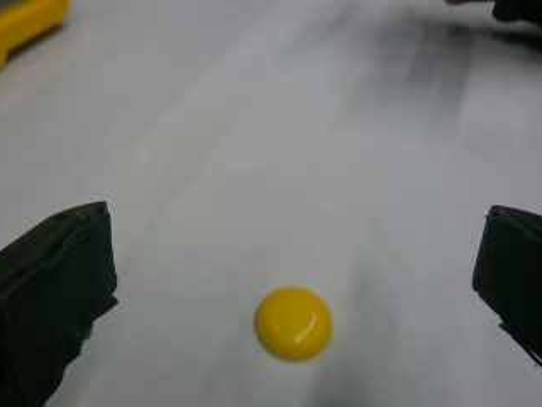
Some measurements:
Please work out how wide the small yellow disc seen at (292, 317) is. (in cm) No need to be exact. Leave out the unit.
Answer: 3
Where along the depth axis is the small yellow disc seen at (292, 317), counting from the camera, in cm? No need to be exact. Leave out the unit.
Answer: 14
